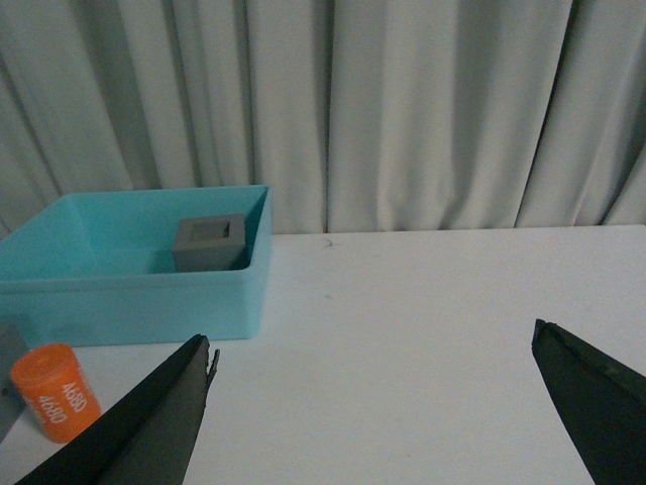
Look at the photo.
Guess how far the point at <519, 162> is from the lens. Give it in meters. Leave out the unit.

0.606

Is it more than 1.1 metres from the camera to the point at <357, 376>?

Nope.

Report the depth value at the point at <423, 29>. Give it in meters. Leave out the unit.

0.522

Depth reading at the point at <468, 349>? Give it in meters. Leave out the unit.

0.455

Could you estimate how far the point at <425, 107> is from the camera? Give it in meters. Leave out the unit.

0.579

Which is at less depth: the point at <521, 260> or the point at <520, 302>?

point at <520, 302>

